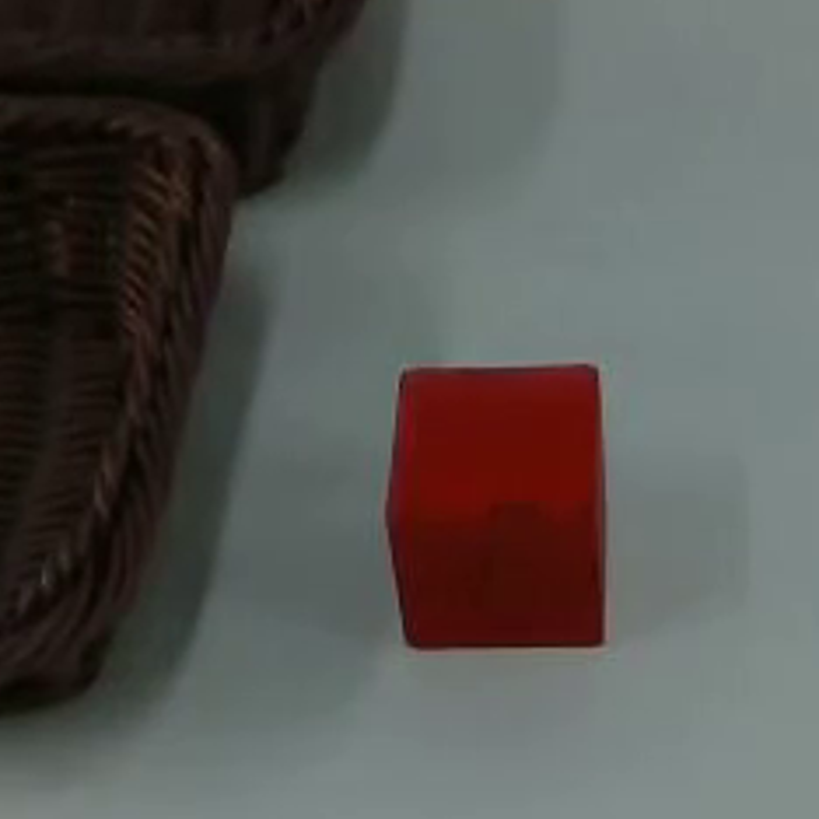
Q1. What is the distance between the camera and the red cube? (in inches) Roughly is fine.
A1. I'd say 19 inches.

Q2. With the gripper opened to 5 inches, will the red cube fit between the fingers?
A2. yes

